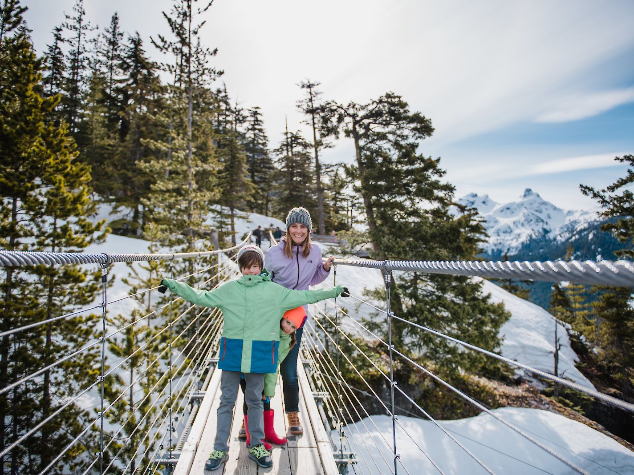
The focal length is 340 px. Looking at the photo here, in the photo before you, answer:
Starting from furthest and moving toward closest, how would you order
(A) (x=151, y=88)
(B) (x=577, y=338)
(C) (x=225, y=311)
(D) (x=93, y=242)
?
(B) (x=577, y=338) → (A) (x=151, y=88) → (D) (x=93, y=242) → (C) (x=225, y=311)

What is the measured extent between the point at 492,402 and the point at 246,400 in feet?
42.7

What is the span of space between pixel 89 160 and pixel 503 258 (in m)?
37.5

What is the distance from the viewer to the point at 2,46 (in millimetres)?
6946

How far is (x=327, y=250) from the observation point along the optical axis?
45.6ft

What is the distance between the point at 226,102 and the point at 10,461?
23.4m

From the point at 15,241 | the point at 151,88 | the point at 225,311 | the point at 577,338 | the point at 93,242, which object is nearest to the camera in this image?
the point at 225,311

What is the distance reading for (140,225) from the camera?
17236 mm

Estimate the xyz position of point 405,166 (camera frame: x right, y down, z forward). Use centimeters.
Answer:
(281, -226, 1060)

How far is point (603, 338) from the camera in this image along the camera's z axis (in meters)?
15.3

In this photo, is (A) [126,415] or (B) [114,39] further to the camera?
(B) [114,39]

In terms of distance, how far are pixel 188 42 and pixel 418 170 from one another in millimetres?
9388

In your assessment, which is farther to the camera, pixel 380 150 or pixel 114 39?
pixel 114 39

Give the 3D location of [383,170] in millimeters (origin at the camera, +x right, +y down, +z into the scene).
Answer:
(2030, -2053, 10275)

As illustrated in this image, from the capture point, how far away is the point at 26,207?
7144 mm

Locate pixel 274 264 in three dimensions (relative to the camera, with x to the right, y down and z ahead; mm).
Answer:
(-303, 194, 2448)

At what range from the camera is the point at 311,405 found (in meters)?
2.69

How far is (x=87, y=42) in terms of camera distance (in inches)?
970

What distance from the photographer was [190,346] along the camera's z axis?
404 inches

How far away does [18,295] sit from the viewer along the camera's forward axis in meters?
7.03

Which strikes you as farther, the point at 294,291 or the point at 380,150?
the point at 380,150

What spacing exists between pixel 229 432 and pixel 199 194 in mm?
10073

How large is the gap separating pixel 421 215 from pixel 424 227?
885 mm
